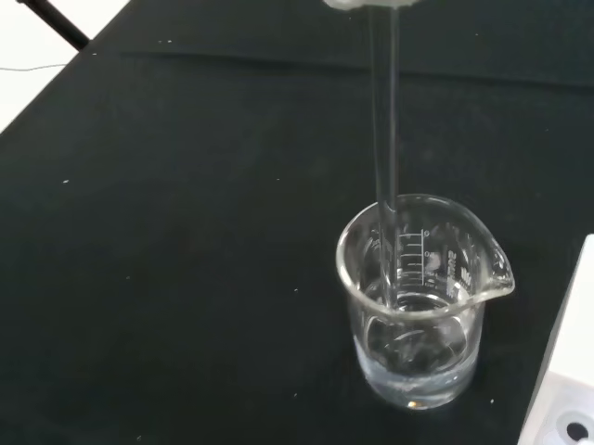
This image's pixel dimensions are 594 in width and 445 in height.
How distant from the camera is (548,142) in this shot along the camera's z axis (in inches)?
16.16

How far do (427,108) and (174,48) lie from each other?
268 millimetres

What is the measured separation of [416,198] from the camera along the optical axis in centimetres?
26.7

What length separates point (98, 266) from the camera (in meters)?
0.40

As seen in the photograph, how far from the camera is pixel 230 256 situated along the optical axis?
0.39 metres

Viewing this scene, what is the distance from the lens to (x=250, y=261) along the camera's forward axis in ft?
1.26

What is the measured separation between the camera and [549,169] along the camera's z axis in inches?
15.51

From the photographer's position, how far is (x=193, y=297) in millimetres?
373

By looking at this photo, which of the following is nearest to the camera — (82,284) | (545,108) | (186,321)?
(186,321)

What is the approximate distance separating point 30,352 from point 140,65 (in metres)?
0.31

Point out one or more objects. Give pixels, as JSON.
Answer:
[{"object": "clear glass rod", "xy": [384, 139]}, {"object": "small clear glass beaker", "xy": [420, 301]}]

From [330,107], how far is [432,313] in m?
0.28

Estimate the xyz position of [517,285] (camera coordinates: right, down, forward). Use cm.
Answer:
(13.0, 3.7, 34.1)

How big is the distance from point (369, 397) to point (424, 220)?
0.10m

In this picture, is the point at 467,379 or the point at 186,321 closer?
the point at 467,379

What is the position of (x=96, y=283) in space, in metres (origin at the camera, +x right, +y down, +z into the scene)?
(-0.140, 0.041, 0.393)

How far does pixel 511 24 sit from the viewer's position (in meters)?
0.51
